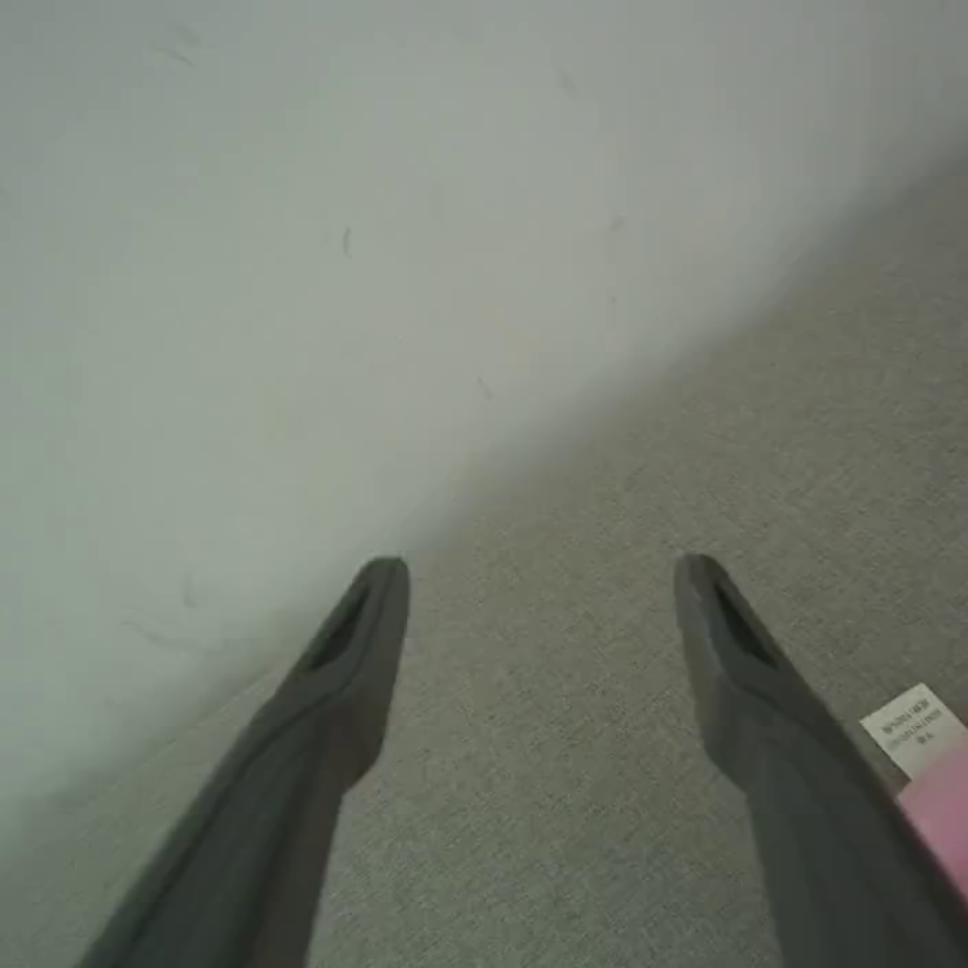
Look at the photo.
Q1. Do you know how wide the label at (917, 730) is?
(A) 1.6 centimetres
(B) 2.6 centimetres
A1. B

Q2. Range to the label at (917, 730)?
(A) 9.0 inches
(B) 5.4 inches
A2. A

